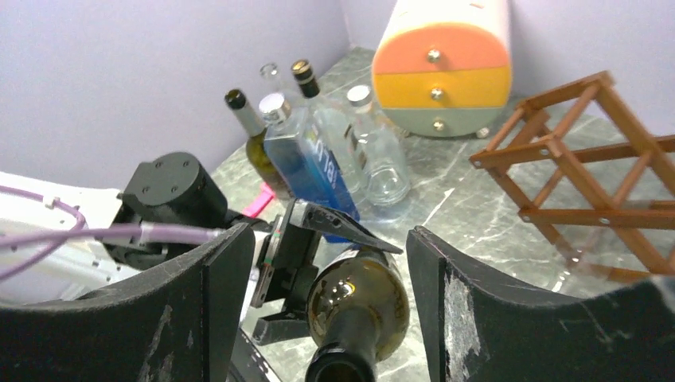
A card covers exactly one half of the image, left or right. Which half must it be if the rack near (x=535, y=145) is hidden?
right
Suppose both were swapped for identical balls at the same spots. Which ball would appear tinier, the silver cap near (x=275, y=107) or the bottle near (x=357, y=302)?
the silver cap
